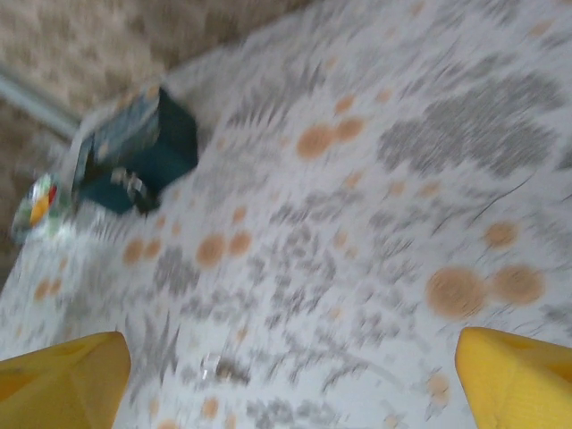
> Is the point at (459, 282) more distant from the camera than 11 cm? Return a boolean.
True
> Distance from camera: which is greater, the key at (219, 365) or the point at (1, 227)?
The point at (1, 227)
> How far away does the point at (12, 96) sit from the point where this was shot?
75.3 cm
> depth of the point at (558, 273)
23.1 cm
